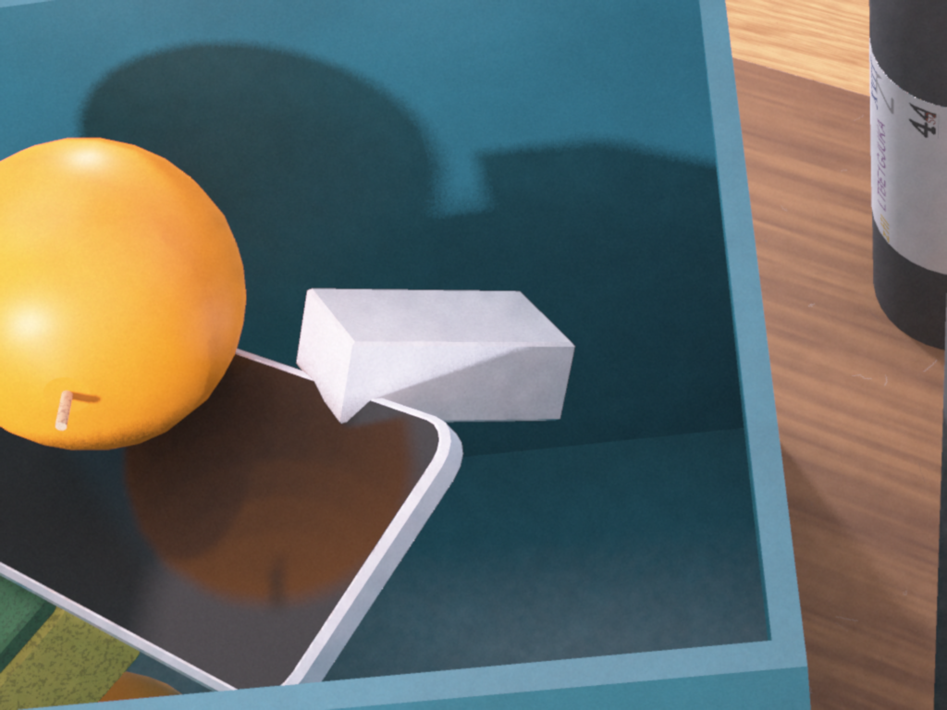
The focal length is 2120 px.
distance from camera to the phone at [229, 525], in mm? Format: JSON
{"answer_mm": 483}
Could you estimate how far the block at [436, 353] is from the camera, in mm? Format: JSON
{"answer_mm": 483}
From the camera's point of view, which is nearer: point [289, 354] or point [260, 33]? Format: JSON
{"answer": "point [260, 33]"}
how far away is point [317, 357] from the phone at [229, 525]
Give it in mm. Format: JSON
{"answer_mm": 44}
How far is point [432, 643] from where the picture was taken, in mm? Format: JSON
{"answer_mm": 638}
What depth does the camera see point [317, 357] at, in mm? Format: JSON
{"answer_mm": 495}
